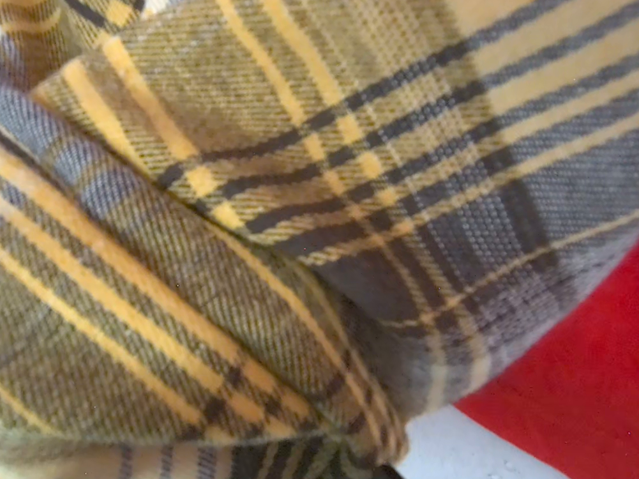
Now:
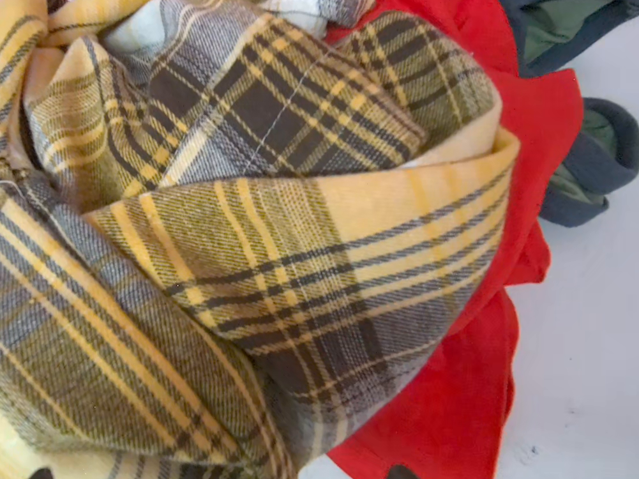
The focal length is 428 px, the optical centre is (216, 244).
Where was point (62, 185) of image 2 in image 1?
[0, 61]
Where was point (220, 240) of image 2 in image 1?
[238, 89]
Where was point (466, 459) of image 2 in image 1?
out of view
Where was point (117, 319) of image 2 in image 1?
[77, 233]
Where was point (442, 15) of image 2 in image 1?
out of view
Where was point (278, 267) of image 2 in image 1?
[343, 116]
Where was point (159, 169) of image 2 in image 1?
[134, 4]
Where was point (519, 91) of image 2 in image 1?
out of view
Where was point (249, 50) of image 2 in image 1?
out of view
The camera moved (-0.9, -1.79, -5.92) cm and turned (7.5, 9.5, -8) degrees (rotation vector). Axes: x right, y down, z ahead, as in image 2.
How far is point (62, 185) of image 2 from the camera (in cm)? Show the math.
Match in image 1: (0, 61)
Lens distortion: small, but non-square pixels can throw off triangulation
Estimated depth ≈ 16.7 cm
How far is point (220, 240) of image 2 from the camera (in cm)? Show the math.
Match in image 1: (238, 89)
Lens distortion: small, but non-square pixels can throw off triangulation
Estimated depth ≈ 15.4 cm
